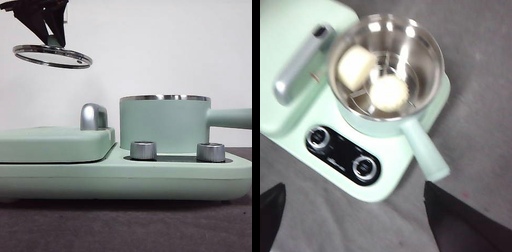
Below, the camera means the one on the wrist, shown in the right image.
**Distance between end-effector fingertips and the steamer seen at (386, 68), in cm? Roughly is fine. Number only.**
29

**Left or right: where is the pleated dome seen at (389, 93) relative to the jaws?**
right

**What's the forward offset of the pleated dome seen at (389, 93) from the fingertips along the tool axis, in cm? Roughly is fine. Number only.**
23

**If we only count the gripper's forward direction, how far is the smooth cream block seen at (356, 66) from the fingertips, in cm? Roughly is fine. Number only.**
25

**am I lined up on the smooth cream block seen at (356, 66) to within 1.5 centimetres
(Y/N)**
N.

